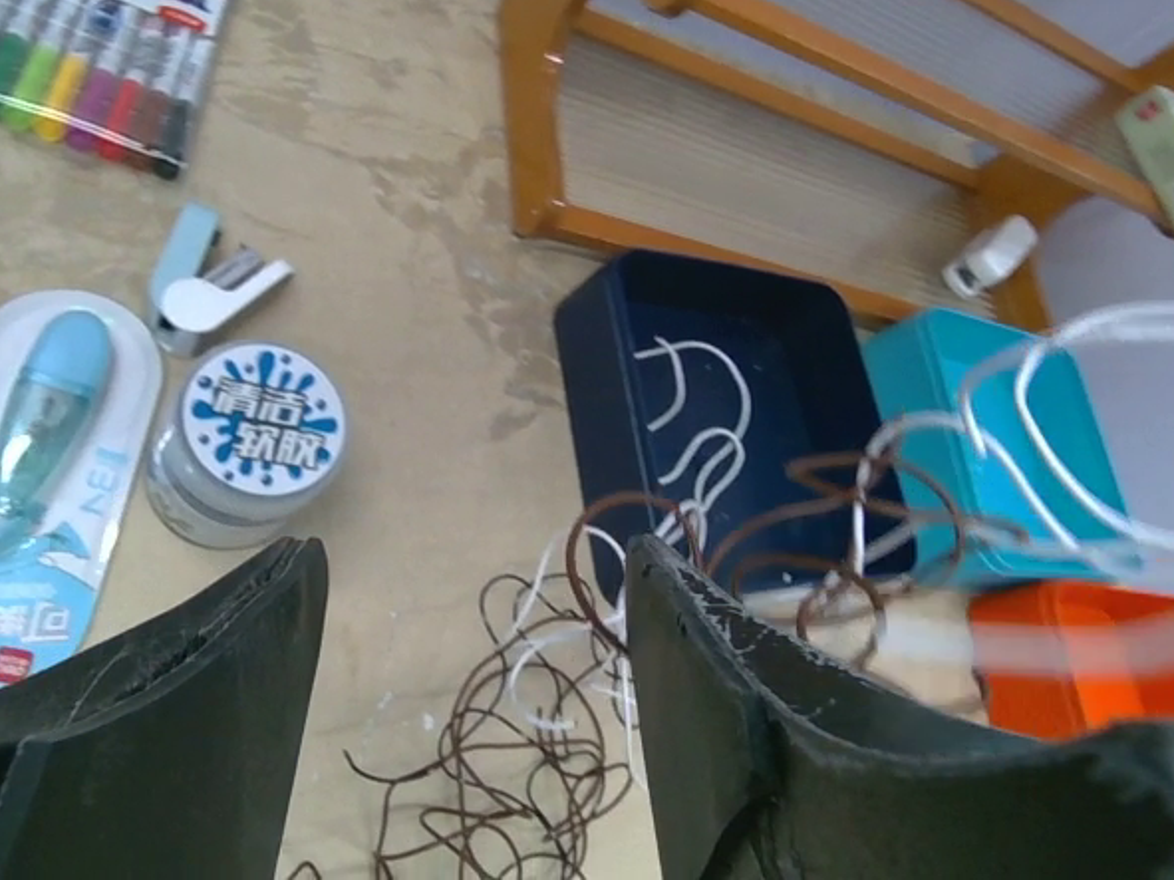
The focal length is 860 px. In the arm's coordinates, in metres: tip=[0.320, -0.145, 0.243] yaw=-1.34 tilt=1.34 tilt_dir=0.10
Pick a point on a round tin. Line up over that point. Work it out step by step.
Round tin: at (249, 443)
Where the gripper would land: (206, 717)
Error right in the image ≈ -0.013 m, after correcting for the viewing angle (in raw pixels, the point is right of the landing spot)
Error up in the image ≈ 0.082 m
Image right, in the arm's axes = (cos(yaw), sin(yaw)) = (cos(-1.34), sin(-1.34)) = (0.229, -0.973)
Image up, in the arm's axes = (-sin(yaw), cos(yaw)) = (0.973, 0.229)
Move = error right × image right + error up × image up = -0.013 × (0.229, -0.973) + 0.082 × (0.973, 0.229) = (0.077, 0.031) m
Target = tip + move = (0.320, -0.145) + (0.077, 0.031) = (0.397, -0.114) m
Distance to move = √(0.077² + 0.031²) = 0.083 m
Lined up already (within 0.02 m)? 0.083 ≥ 0.02, so no
